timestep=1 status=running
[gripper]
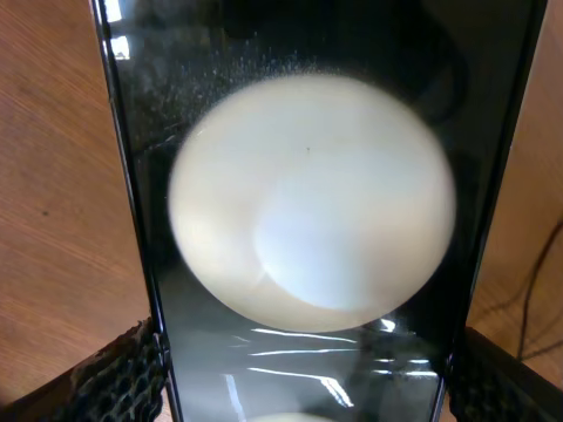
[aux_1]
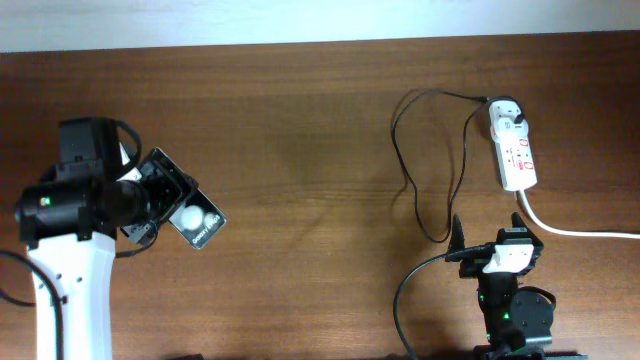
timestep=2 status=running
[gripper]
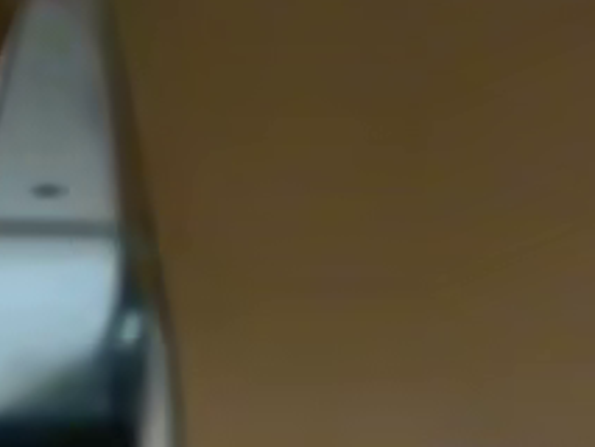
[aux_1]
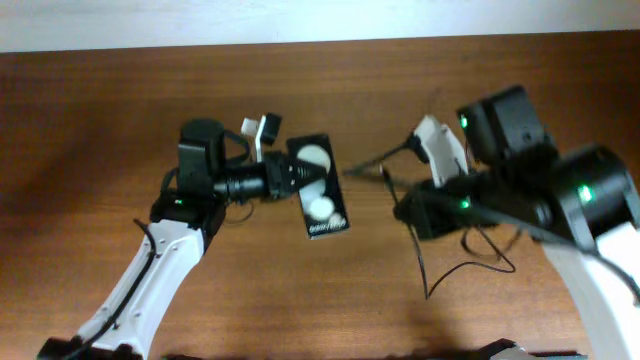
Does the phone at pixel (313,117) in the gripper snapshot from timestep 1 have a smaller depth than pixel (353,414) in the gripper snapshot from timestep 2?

yes

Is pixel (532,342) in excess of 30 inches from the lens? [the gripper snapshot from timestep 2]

yes

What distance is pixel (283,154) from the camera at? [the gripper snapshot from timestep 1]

~2.9 inches

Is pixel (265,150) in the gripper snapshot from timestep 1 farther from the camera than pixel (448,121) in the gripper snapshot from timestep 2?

no

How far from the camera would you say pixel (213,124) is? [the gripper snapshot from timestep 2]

~34.6 inches

